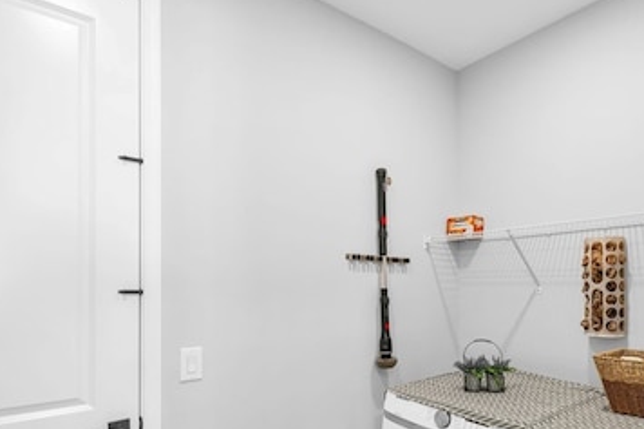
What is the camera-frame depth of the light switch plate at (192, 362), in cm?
157.8
